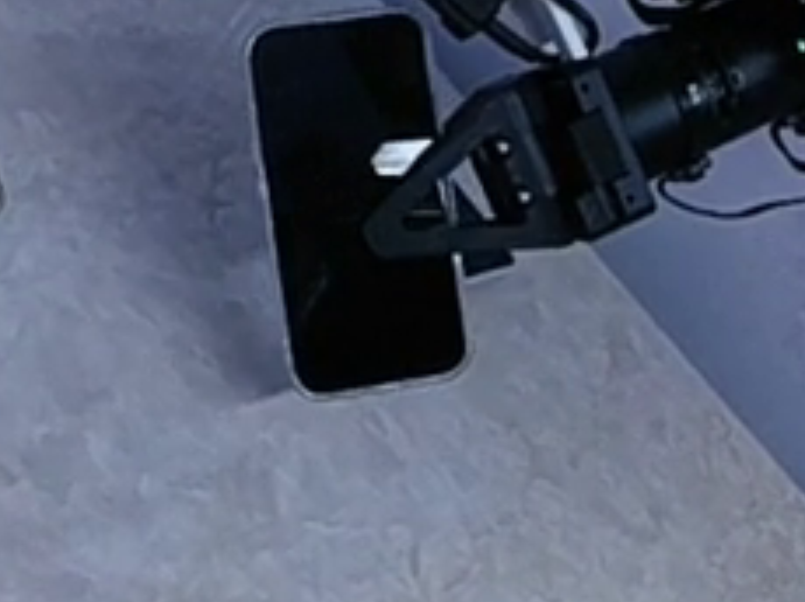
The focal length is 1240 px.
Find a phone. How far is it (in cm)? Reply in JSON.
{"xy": [344, 85], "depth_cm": 49.0}
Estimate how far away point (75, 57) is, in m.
0.591
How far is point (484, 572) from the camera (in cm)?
51.1
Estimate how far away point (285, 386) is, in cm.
52.1
